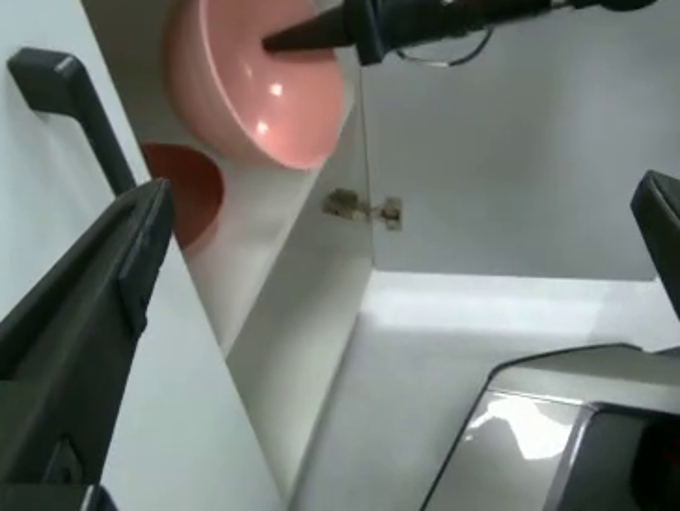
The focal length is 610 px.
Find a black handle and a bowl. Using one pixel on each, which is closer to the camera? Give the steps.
Black handle: at (51, 75), depth ≈ 18.5 cm
Bowl: at (177, 163), depth ≈ 56.0 cm
Compare the depths: 18.5 < 56.0
Answer: black handle
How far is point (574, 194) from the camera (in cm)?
73.0
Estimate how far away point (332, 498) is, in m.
0.741
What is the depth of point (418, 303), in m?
0.956
